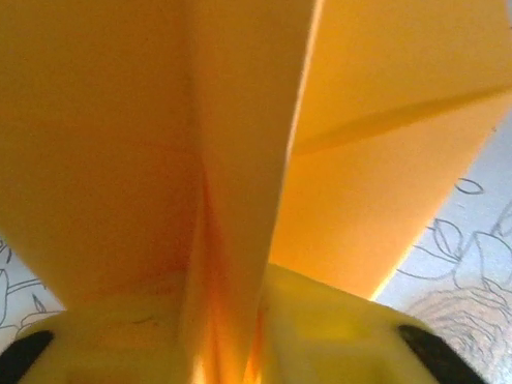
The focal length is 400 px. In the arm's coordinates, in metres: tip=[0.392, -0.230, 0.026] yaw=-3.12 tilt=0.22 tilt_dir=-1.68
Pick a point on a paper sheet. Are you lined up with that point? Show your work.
Paper sheet: pixel (479, 253)
Where the gripper would land: (225, 284)
Gap right in the image ≈ 0.064 m
Gap up in the image ≈ 0.002 m
Image right, in the arm's axes = (cos(yaw), sin(yaw)) = (cos(-3.12), sin(-3.12)) = (-1.000, -0.022)
Image up, in the arm's axes = (-sin(yaw), cos(yaw)) = (0.022, -1.000)
Move = gap right × image right + gap up × image up = 0.064 × (-1.000, -0.022) + 0.002 × (0.022, -1.000) = (-0.064, -0.003) m
New position = tip + move = (0.392, -0.230) + (-0.064, -0.003) = (0.328, -0.233) m
Length of the move = √((-0.064)² + (-0.003)²) = 0.064 m
Lined up (within 0.02 m)? 0.064 ≥ 0.02, so no
